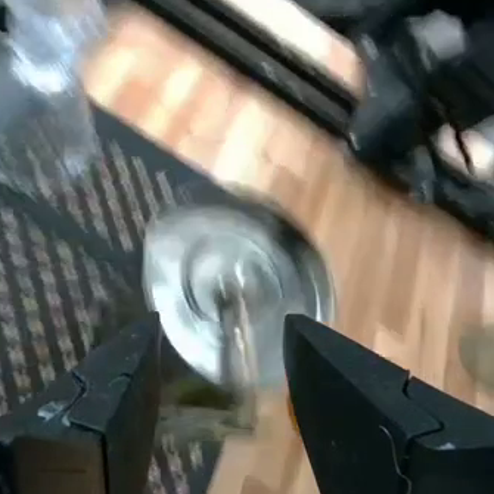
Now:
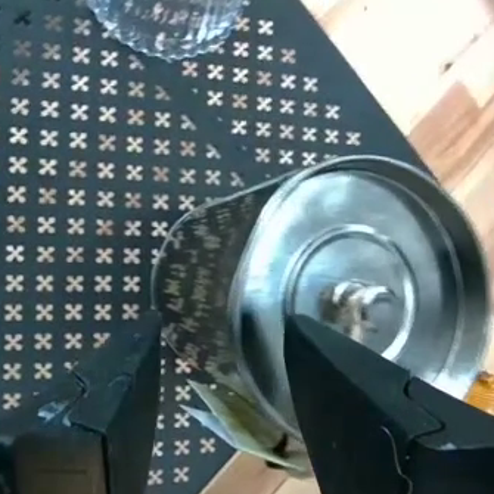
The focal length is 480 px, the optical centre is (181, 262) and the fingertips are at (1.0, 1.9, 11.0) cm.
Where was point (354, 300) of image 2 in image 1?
[234, 286]
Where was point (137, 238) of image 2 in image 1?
[65, 329]
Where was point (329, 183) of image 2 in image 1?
[189, 218]
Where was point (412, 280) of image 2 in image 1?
[270, 264]
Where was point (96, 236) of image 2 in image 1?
[31, 339]
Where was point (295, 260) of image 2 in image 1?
[183, 269]
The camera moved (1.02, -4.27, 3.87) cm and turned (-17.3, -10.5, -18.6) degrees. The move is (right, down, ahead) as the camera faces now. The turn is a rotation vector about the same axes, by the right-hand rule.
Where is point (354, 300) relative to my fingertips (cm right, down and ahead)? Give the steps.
Match in image 1: (234, 286)
Lens distortion: small
Corrected for the turn = (234, 286) rotated by (17.3, 10.5, 18.6) degrees = (341, 171)
Shift in y = 171 - 300 = -129 px
Pixels from centre = 171 - 262 = -91 px
Depth = (focal length · move down - pixels from centre · move ahead) / shift = (480 · (-4.27) - (-91) · 3.87) / (-129) = (-2049.6 - (-352.17)) / (-129) = -1697.43 / (-129) = 13.2 cm
Right of the camera = (x - centre x) · depth / focal length = (354 - 181) · 13.2 / 480 = 4.8 cm
Down from the camera = (y - centre y) · depth / focal length = (300 - 262) · 13.2 / 480 = 1.0 cm
Offset = (right, down, depth) - fingertips = (4.8, 1.0, 13.2) - (1.0, 1.9, 11.0) = (3.8, -0.9, 2.2) cm
Would closing now pinch that exact spot? no
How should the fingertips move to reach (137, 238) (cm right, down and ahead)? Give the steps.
Match in image 1: (65, 329)
Lens distortion: small
Corrected for the turn = (65, 329) rotated by (17.3, 10.5, 18.6) degrees = (162, 159)
Shift in y = 159 - 238 = -79 px
Pixels from centre = 159 - 262 = -103 px
Depth = (focal length · move down - pixels from centre · move ahead) / shift = (480 · (-4.27) - (-103) · 3.87) / (-79) = (-2049.6 - (-398.61)) / (-79) = -1650.99 / (-79) = 20.9 cm
Right of the camera = (x - centre x) · depth / focal length = (137 - 181) · 20.9 / 480 = -1.9 cm
Down from the camera = (y - centre y) · depth / focal length = (238 - 262) · 20.9 / 480 = -1.0 cm
Offset = (right, down, depth) - fingertips = (-1.9, -1.0, 20.9) - (1.0, 1.9, 11.0) = (-2.9, -2.9, 9.9) cm
Would closing now pinch that exact spot? no
